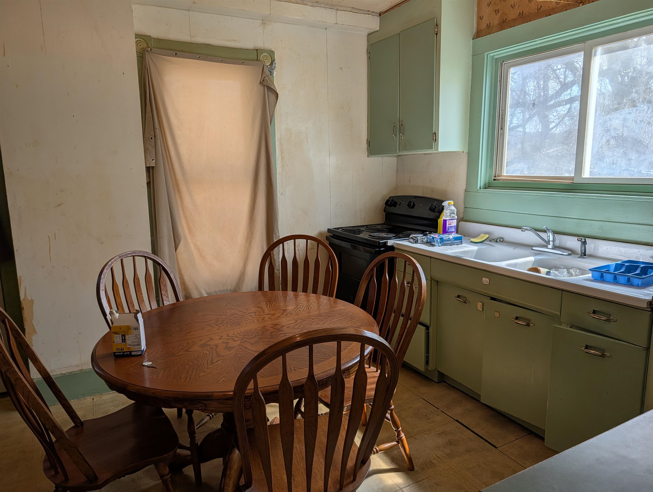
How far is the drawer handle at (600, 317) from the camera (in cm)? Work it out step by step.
Opposite edges: (587, 312), (616, 320)
Physical size ≈ 13.6 cm
Size in the image = √((616 - 587)² + (320 - 312)²) = 30 px
Focal length ≈ 450 px
Distance = focal length · physical size / size in the image = 450 · 13.6 / 30 = 204.0 cm
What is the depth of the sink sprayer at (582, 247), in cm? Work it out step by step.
Opposite edges: (581, 237), (583, 258)
Physical size ≈ 12.5 cm
Size in the image = √((583 - 581)² + (258 - 237)²) = 21 px
Distance = focal length · physical size / size in the image = 450 · 12.5 / 21 = 267.9 cm
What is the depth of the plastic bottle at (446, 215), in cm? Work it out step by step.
Opposite edges: (448, 200), (446, 233)
Physical size ≈ 24.6 cm
Size in the image = √((448 - 446)² + (233 - 200)²) = 33 px
Distance = focal length · physical size / size in the image = 450 · 24.6 / 33 = 335.5 cm
